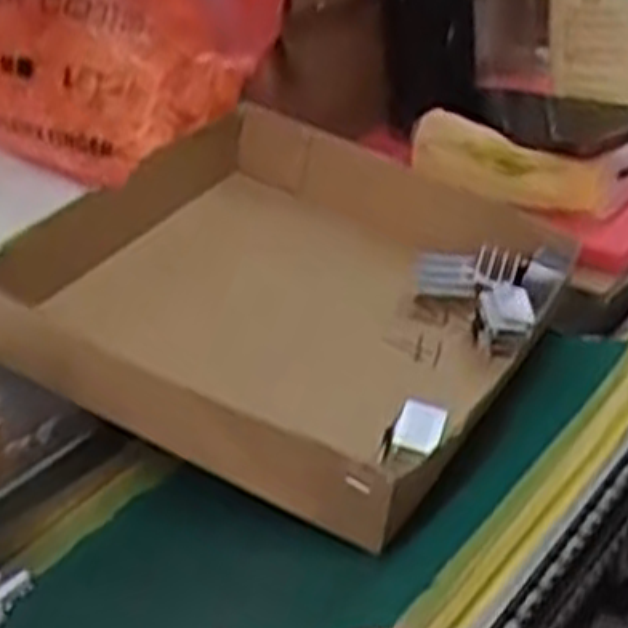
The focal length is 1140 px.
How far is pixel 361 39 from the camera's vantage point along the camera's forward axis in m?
0.795

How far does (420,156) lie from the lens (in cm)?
72.9

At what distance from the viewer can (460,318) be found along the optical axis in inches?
23.67

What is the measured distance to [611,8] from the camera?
71.7cm

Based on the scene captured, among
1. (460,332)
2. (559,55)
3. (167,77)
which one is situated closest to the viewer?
(460,332)

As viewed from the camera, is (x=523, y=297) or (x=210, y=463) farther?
(x=523, y=297)

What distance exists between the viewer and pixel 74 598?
0.475m

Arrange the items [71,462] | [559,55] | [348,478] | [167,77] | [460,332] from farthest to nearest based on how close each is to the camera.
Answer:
1. [559,55]
2. [167,77]
3. [460,332]
4. [71,462]
5. [348,478]

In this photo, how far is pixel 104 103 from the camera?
2.222 ft

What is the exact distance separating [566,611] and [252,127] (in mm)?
342

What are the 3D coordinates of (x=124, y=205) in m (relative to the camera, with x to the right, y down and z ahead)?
(-0.099, -0.057, 0.607)

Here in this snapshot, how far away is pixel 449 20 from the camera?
2.556 ft

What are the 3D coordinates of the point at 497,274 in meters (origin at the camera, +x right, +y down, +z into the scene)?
(0.098, -0.021, 0.606)

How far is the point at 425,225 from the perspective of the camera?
0.666m

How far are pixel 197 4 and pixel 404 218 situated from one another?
0.192 meters

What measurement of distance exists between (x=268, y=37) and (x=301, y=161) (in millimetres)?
92

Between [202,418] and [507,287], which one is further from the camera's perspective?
[507,287]

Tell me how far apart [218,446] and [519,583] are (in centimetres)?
13.5

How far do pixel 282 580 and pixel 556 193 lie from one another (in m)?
0.321

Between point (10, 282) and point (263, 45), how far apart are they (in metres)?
0.265

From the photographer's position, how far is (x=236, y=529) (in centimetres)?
48.5

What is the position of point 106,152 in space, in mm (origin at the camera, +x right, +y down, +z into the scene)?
(-120, -93, 669)

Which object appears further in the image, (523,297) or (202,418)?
(523,297)
